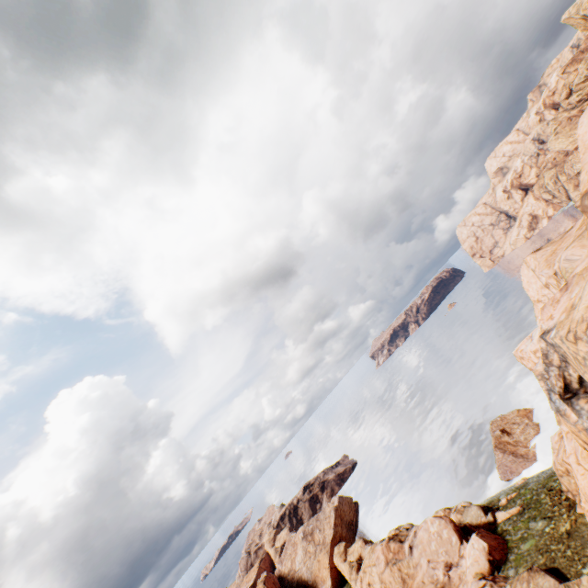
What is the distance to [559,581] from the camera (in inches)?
931

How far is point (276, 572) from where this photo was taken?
78688 mm

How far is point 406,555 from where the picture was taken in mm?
38094

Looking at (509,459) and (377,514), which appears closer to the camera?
(509,459)

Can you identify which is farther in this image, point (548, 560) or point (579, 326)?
point (548, 560)

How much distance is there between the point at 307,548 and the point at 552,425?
209 ft

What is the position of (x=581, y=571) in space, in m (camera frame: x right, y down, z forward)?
(23.09, 22.35, 23.64)

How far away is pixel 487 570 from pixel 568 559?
27.9ft

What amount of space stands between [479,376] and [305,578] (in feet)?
210

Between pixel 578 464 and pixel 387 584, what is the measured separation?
1080 inches

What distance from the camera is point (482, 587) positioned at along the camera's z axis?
2819cm

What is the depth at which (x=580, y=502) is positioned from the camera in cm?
2873

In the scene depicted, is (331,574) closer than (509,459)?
No

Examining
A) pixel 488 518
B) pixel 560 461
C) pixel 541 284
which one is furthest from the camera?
pixel 541 284

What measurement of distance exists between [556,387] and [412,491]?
2378 inches

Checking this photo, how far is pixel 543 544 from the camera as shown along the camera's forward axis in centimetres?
2891

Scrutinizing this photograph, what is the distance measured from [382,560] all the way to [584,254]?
44.2 meters

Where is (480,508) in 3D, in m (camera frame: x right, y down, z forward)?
(25.45, 29.35, 40.22)

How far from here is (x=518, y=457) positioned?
45000 mm

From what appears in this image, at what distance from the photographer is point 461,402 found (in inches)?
2965

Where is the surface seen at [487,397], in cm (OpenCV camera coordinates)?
(4391, 2347, 6675)

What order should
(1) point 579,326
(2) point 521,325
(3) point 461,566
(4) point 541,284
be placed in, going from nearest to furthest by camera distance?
1. (1) point 579,326
2. (3) point 461,566
3. (4) point 541,284
4. (2) point 521,325

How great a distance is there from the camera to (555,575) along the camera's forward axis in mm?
25109
